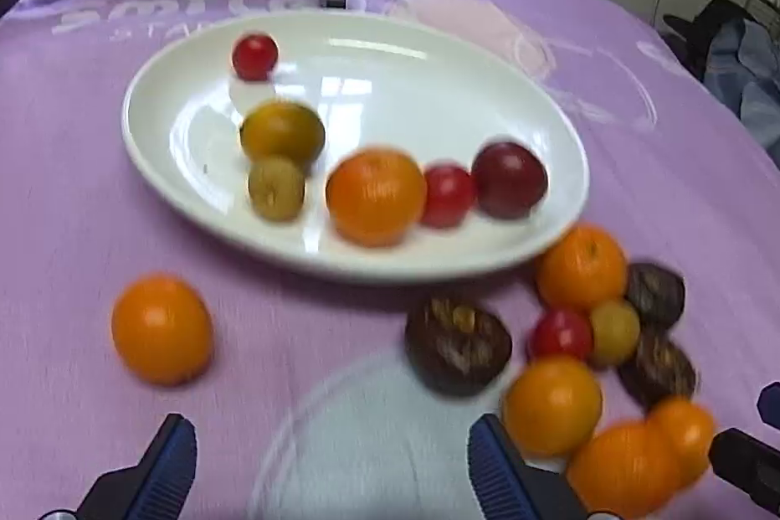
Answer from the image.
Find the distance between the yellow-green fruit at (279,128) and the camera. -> 22.9 cm
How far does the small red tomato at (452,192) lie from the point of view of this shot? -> 22.6 cm
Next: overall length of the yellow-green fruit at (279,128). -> 4.0 cm
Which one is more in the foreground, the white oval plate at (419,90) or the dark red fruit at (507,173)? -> the dark red fruit
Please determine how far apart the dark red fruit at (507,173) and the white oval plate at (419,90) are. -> 12.9 cm
